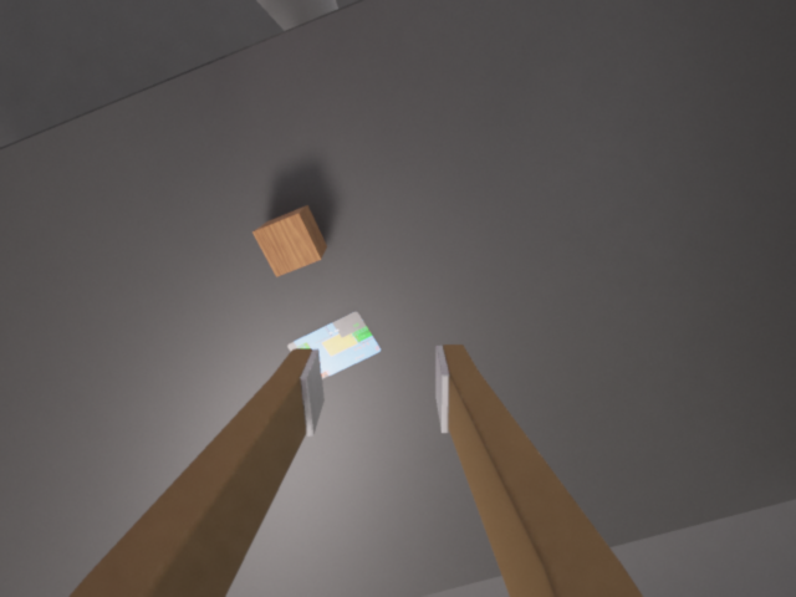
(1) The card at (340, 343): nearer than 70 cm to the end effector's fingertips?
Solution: yes
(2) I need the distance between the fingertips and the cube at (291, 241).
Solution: Distance from the claw tips to the cube at (291, 241) is estimated at 22.6 cm.
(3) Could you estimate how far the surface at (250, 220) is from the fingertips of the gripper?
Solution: Distance from the claw tips to the surface at (250, 220) is estimated at 28.4 cm.
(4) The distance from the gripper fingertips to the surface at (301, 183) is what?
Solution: Measured at the fingertips, my distance to the surface at (301, 183) is 26.9 cm.
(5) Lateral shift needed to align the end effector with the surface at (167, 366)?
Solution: To be in line with the surface at (167, 366), the fingertips should slide 24.3 cm left.
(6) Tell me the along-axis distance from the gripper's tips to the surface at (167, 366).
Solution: In the gripper's forward direction, the gap from the tips to the surface at (167, 366) measures 25.4 cm.
